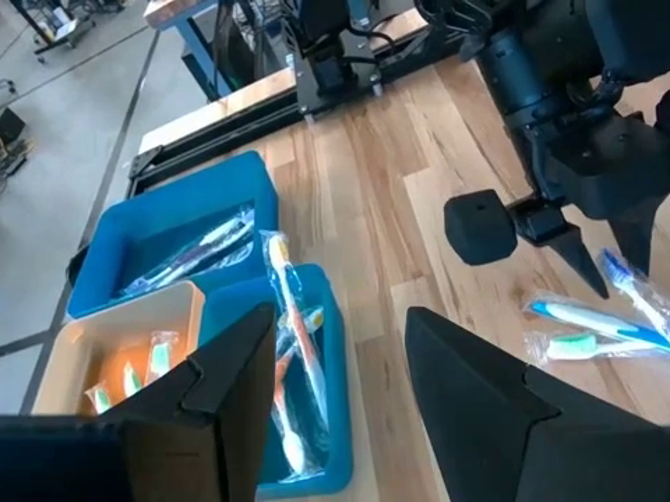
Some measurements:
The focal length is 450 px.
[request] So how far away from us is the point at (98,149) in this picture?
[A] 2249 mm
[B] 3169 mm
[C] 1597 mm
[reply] [B]
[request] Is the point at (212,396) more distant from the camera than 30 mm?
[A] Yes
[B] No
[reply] [A]
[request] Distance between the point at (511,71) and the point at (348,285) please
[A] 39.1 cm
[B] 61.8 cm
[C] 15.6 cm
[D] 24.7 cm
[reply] [D]
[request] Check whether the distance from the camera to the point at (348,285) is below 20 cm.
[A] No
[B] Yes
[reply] [A]
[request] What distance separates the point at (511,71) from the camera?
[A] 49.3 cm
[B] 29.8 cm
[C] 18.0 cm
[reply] [B]
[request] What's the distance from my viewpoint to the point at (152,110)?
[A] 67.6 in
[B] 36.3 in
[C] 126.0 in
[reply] [C]
